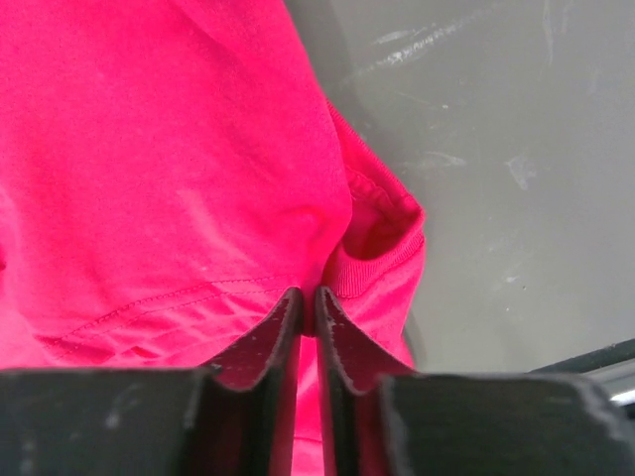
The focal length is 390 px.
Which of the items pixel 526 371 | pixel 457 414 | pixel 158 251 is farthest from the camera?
pixel 526 371

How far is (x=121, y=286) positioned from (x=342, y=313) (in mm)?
107

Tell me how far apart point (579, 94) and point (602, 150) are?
0.088 ft

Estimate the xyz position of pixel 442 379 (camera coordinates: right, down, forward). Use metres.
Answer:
(0.011, 0.012, 0.033)

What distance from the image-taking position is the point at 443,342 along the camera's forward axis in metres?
0.20

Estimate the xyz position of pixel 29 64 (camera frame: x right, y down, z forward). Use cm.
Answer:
(-9.5, -5.8, 12.7)

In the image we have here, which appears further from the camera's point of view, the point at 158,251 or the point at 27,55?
the point at 158,251

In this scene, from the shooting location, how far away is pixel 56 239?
0.15 meters

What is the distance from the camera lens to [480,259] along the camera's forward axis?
0.591ft

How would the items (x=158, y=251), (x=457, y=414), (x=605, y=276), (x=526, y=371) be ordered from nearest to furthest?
(x=457, y=414)
(x=158, y=251)
(x=605, y=276)
(x=526, y=371)

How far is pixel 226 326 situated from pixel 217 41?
0.400 feet

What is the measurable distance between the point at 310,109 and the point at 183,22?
49 mm

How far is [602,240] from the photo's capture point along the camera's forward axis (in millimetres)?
176

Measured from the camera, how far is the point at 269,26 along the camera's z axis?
0.12 metres

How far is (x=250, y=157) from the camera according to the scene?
146 millimetres

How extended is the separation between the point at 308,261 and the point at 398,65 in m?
0.08

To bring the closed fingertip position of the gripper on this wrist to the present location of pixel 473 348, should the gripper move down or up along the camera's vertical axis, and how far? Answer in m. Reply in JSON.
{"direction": "down", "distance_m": 0.037}

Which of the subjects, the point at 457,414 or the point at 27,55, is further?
the point at 27,55

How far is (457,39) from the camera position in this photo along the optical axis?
139 millimetres

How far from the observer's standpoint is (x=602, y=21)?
0.448 ft

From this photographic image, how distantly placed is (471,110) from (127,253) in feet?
0.49

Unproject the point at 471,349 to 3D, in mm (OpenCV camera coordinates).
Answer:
(82, 57, 205)

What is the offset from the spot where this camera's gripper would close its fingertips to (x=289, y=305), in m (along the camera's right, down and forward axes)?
(-0.005, -0.001, -0.031)

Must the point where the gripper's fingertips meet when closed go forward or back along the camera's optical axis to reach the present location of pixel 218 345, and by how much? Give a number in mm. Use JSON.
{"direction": "forward", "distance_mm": 43}

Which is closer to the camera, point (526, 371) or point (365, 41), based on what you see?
point (365, 41)

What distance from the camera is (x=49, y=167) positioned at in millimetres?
141

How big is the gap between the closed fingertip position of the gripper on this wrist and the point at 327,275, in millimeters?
13
